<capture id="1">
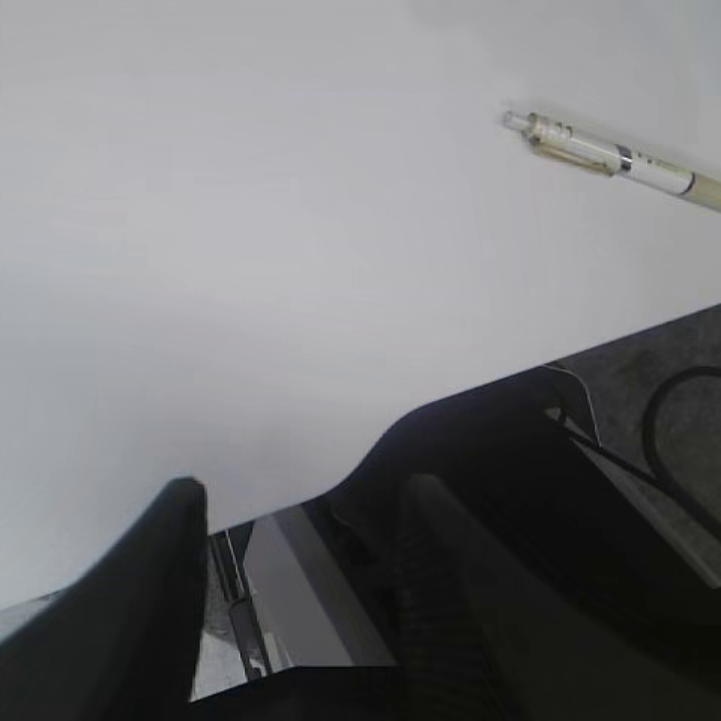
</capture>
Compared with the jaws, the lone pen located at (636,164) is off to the right.
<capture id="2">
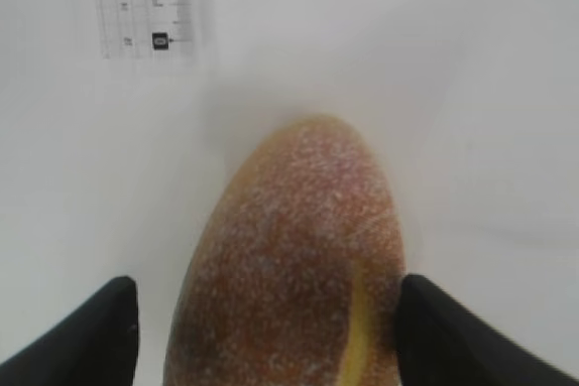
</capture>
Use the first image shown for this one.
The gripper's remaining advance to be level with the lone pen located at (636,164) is 25.0 centimetres.
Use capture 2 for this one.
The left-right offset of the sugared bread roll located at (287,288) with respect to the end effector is 0.5 centimetres right.
